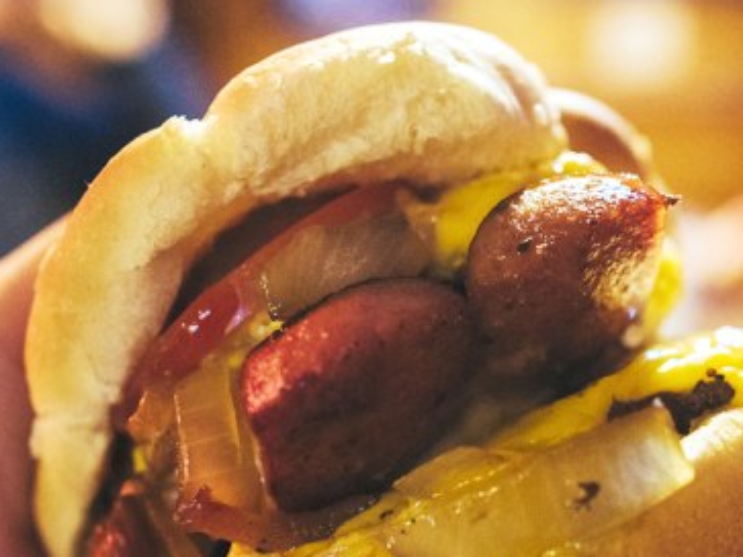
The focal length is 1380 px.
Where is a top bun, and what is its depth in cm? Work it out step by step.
Location: (234, 175)
Edge pixels: (29, 379), (479, 31)
Span in pixels = √((479 − 29)² + (379 − 31)²) = 569 px
Physical span ≈ 9.2 cm
Distance from the camera = focal length × physical span ÷ span in pixels = 1380 × 9.2 ÷ 569 = 22.3 cm
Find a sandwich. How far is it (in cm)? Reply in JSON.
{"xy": [389, 429], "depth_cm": 22.9}
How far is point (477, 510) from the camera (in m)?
0.213
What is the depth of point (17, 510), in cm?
26.4
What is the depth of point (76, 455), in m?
0.250
